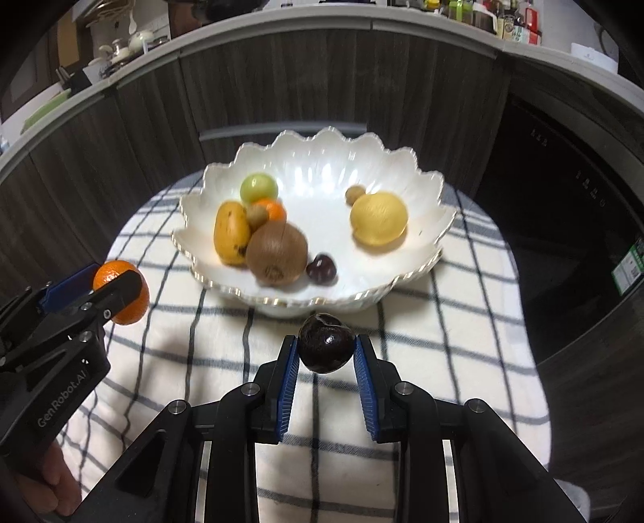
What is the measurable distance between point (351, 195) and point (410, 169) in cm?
8.2

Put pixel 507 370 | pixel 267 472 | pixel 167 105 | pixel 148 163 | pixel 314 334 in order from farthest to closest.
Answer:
pixel 148 163
pixel 167 105
pixel 507 370
pixel 267 472
pixel 314 334

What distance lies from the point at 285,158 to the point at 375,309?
0.243m

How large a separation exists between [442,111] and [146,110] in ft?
3.367

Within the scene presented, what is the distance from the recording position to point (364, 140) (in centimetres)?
30.4

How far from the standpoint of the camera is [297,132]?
27.05 inches

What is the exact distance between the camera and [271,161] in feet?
1.038

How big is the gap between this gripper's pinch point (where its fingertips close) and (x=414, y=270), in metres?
0.087

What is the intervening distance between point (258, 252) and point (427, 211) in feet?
0.578

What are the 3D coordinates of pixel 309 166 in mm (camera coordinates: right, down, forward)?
(-22, -155, 326)

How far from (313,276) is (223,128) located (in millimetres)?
767

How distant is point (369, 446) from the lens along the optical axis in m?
0.154

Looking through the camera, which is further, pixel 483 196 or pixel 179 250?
pixel 483 196

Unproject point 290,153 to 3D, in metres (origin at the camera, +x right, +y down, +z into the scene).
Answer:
(-0.049, -0.176, 0.320)

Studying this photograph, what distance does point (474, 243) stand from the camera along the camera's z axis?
27.3 centimetres

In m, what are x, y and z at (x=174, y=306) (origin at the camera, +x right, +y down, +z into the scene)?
(-0.162, 0.032, 0.230)

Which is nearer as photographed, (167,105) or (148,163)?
(167,105)

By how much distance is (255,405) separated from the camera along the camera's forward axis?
0.072 metres

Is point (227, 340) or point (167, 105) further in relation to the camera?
point (167, 105)

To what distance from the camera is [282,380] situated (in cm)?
8.4

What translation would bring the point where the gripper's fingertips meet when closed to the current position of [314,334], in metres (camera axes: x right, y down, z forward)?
(-0.006, -0.010, -0.019)

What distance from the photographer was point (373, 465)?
14.4 centimetres

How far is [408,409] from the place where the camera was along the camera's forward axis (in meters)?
0.067

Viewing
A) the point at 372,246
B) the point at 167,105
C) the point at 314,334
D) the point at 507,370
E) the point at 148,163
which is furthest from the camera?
the point at 148,163

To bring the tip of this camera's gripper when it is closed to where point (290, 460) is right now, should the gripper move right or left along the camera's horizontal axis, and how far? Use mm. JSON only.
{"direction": "left", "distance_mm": 27}

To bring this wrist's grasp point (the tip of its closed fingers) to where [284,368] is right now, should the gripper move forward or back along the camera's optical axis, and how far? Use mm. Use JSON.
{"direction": "back", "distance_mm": 38}

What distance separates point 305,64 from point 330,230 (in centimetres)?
58.3
